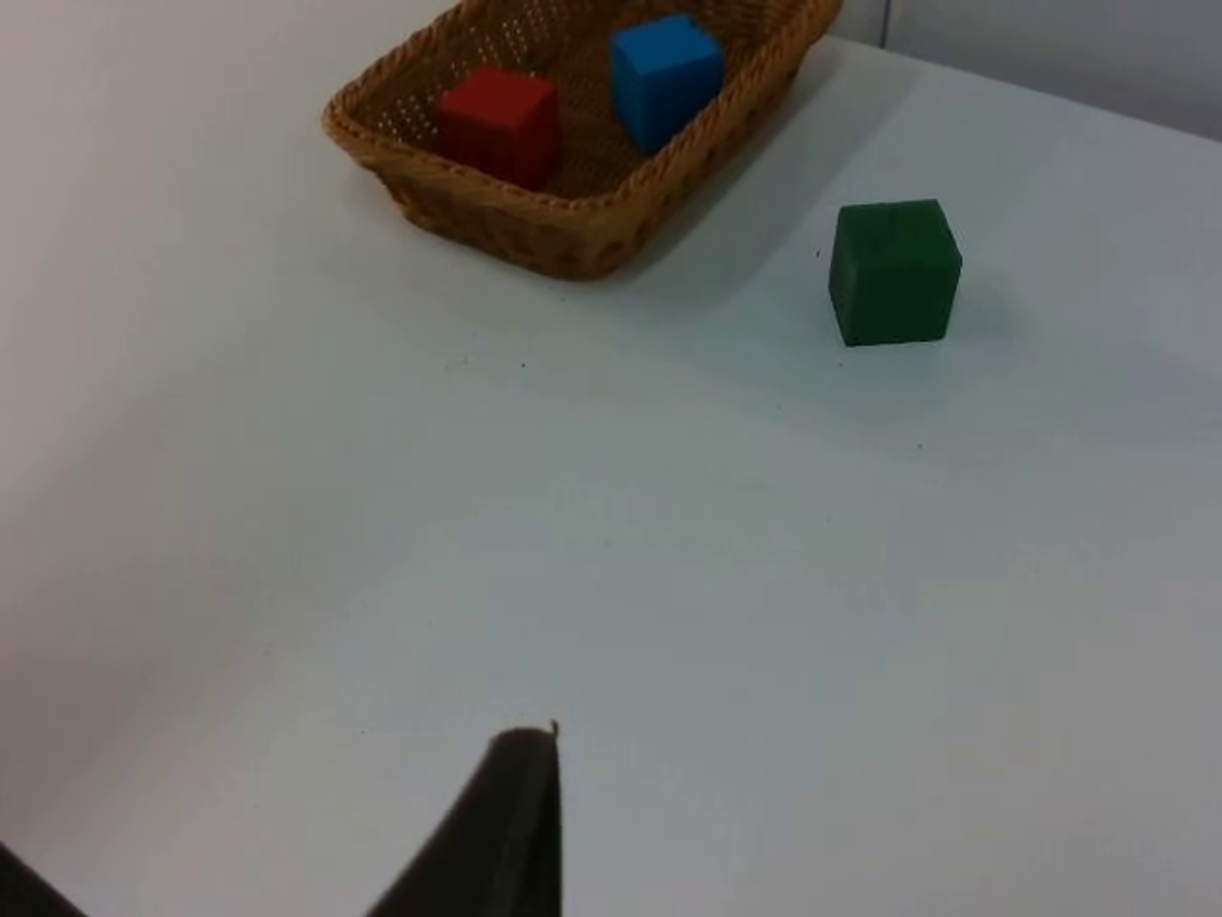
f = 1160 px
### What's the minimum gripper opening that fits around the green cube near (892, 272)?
6.6 cm

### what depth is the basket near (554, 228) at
57.8 cm

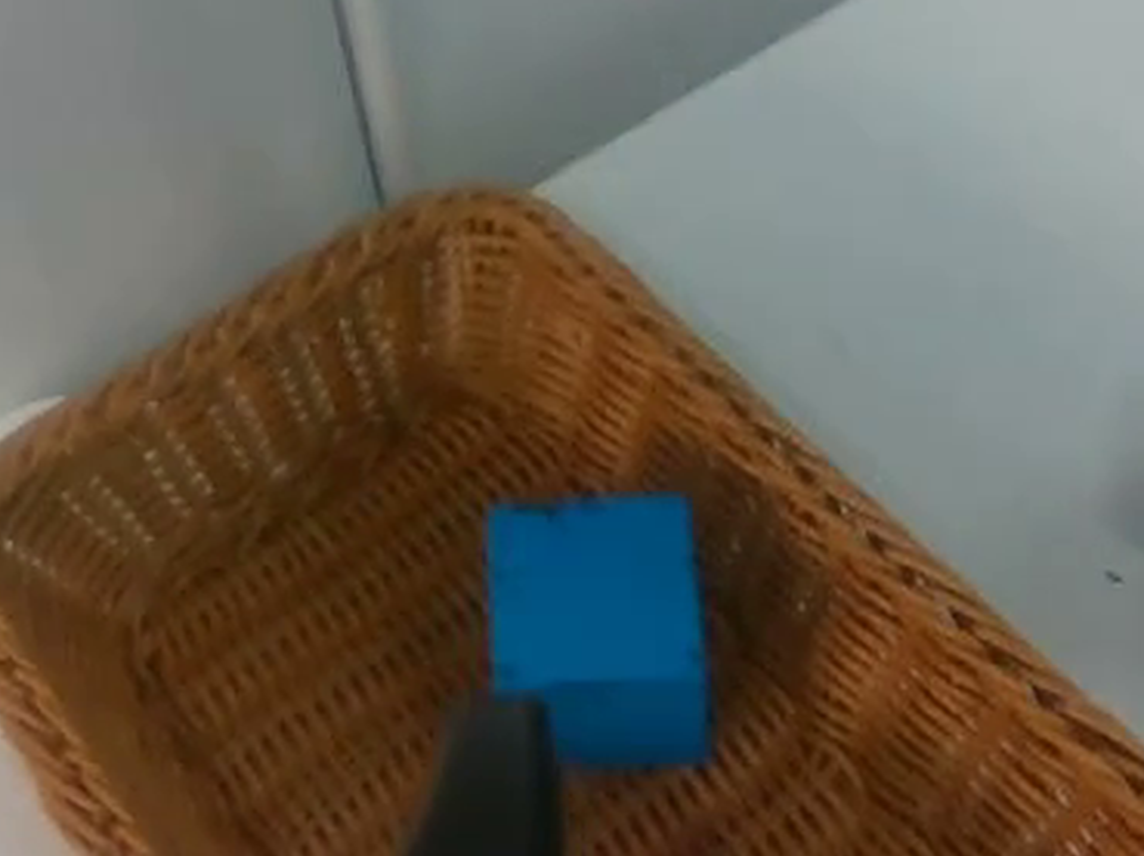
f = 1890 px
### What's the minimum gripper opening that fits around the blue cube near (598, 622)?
5.1 cm

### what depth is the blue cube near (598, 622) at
44.8 cm

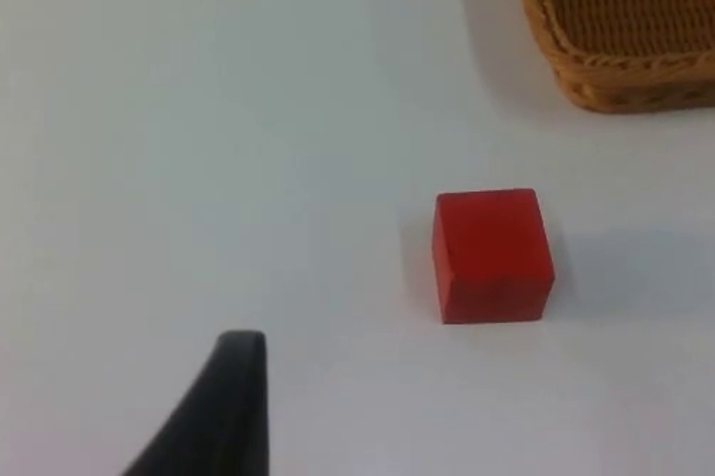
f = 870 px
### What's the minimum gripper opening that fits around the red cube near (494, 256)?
5.7 cm

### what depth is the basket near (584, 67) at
45.9 cm

